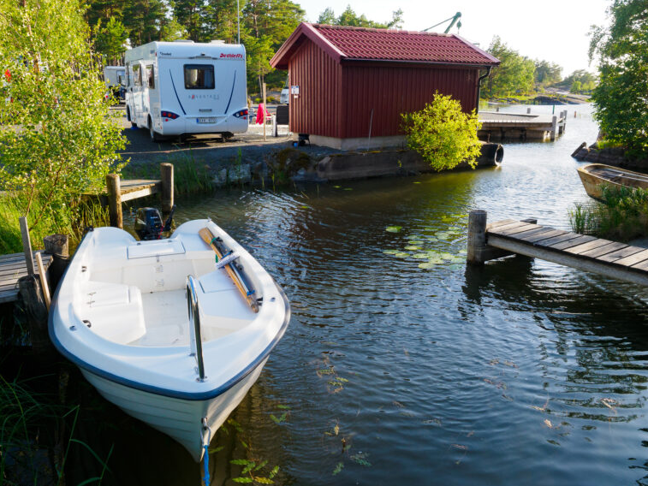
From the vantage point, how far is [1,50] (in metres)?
7.02

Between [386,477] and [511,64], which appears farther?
[511,64]

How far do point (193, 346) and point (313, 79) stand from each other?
14.8m

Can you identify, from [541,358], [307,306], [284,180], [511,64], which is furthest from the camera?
[511,64]

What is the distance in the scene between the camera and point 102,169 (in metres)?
8.05

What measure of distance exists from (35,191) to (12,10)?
10.0 meters

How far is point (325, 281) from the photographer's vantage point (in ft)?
25.3

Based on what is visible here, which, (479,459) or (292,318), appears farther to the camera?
(292,318)

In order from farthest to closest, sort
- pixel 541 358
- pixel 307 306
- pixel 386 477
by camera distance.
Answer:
1. pixel 307 306
2. pixel 541 358
3. pixel 386 477

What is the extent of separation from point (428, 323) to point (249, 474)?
3229mm

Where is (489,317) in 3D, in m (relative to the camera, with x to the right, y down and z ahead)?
(2.14, 0.96, 6.66)

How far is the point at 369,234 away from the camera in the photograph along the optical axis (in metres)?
10.3

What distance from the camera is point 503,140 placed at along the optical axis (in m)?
27.0

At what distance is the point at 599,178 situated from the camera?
10906 mm

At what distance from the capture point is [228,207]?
12.1 meters

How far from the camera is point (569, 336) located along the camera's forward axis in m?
6.12

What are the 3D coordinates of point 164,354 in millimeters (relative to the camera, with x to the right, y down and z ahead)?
(-1131, 792, 3597)

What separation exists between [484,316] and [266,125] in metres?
19.4

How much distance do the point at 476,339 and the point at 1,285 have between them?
17.2 ft

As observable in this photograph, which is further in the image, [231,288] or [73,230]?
[73,230]

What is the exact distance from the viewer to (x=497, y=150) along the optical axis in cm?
1832

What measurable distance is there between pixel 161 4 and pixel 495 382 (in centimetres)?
4893

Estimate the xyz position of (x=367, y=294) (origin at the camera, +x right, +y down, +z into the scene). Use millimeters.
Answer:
(618, 735, 7251)
